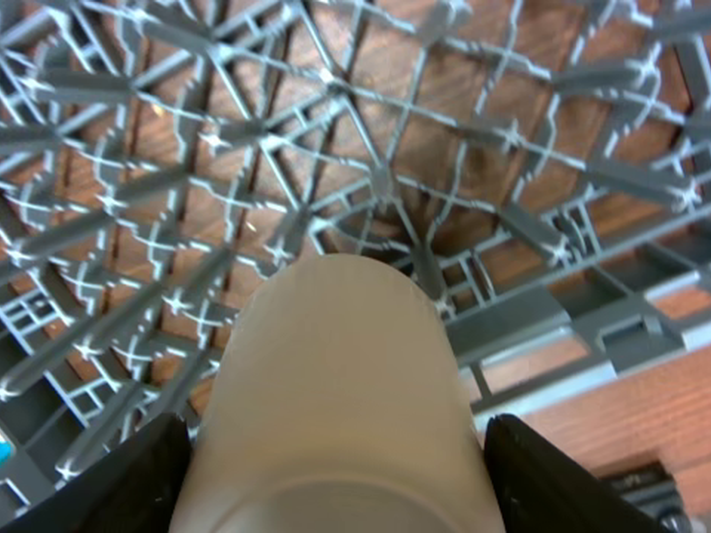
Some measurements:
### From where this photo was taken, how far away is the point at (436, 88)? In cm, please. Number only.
26.4

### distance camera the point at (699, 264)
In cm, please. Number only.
25.4

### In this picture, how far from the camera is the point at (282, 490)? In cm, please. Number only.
6.8

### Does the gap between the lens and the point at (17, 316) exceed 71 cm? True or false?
False.

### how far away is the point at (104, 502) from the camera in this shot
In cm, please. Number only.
6.0

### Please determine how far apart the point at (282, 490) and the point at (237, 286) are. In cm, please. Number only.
24.8

